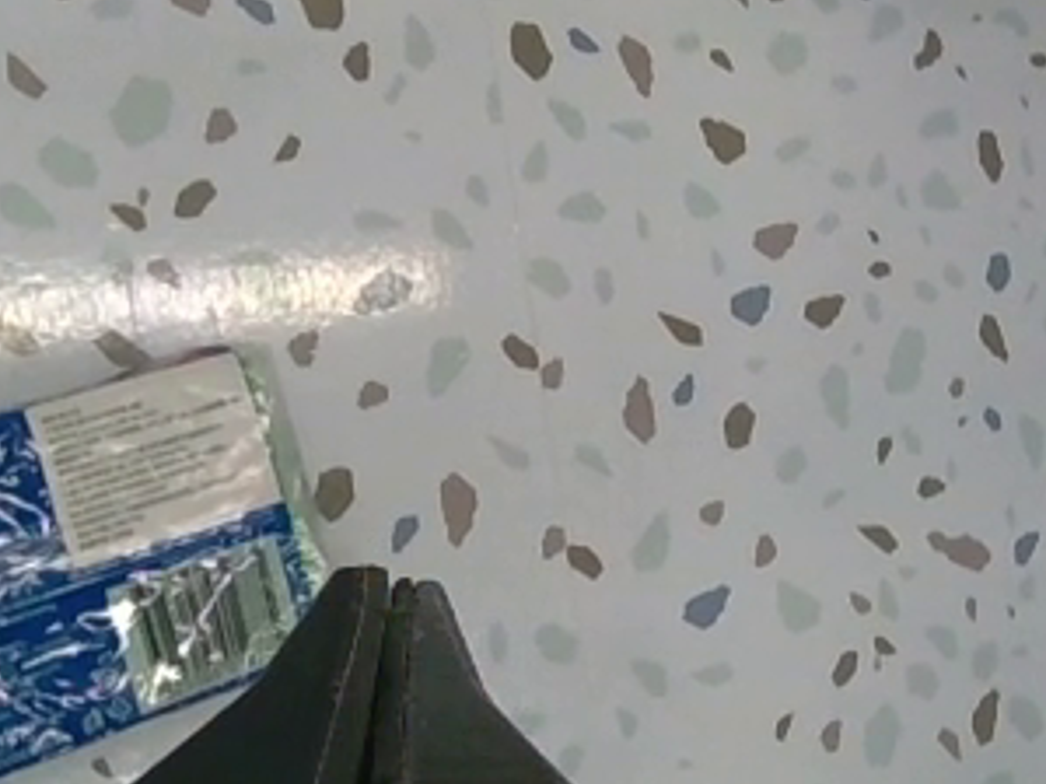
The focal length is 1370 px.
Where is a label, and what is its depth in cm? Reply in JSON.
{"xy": [78, 565], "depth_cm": 28.6}
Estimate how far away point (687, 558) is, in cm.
43.6
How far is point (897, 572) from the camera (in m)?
0.47
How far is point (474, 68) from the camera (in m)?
0.42
